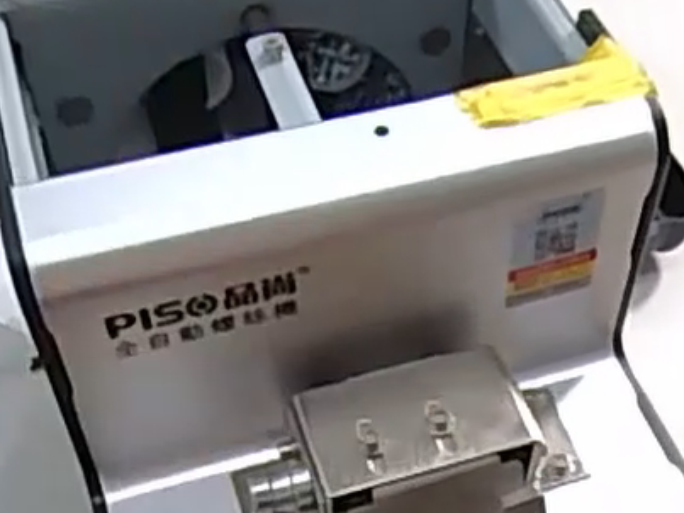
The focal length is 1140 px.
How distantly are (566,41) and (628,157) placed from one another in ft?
0.119

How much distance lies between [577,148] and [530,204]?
0.046 ft

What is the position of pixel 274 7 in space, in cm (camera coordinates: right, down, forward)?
(-1.6, -5.8, 28.1)

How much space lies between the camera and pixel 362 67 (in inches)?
11.85

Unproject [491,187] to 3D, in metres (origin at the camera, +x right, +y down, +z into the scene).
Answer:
(0.029, -0.013, 0.221)

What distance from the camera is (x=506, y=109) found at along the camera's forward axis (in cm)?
22.4

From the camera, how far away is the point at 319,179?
21.5 cm

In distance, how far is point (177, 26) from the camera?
0.914 feet

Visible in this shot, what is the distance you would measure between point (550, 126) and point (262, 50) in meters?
0.072

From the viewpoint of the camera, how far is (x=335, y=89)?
30.1 cm

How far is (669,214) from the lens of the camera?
0.376 metres

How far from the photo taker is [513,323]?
10.60 inches

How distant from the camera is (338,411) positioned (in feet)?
0.749

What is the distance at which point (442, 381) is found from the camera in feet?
0.763

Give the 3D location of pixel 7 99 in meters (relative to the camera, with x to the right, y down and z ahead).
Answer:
(-0.067, -0.031, 0.237)

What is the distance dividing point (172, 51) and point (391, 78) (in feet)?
0.188
